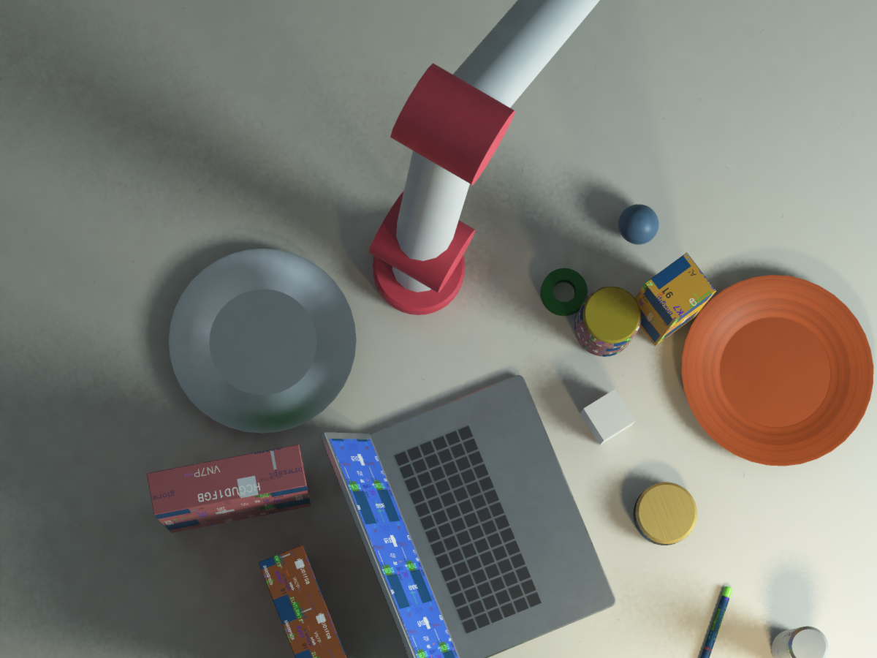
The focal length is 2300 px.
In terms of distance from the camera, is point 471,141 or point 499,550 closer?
point 471,141

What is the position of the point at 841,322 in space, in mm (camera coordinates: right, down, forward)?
(564, -9, 3216)

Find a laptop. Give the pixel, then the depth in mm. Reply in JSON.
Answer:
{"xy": [471, 525], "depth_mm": 3155}

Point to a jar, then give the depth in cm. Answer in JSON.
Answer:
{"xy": [607, 321], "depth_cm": 311.0}

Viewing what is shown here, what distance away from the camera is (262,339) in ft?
10.491

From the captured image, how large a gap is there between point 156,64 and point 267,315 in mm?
396

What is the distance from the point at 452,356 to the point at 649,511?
0.347 m

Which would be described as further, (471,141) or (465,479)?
(465,479)

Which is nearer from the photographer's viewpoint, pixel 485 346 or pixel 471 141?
pixel 471 141

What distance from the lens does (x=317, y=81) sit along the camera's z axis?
326.7 cm

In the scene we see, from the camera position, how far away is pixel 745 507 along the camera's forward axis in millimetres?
3185

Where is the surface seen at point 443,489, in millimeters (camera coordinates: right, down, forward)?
(7, 221, 3162)

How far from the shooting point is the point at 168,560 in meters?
3.145

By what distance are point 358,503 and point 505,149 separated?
59.3cm

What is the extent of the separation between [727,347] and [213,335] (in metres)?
0.719

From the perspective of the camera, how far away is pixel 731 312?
3219 mm

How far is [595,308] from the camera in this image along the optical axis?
10.212 feet

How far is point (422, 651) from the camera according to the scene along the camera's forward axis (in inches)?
116.76

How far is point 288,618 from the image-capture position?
2.946 meters
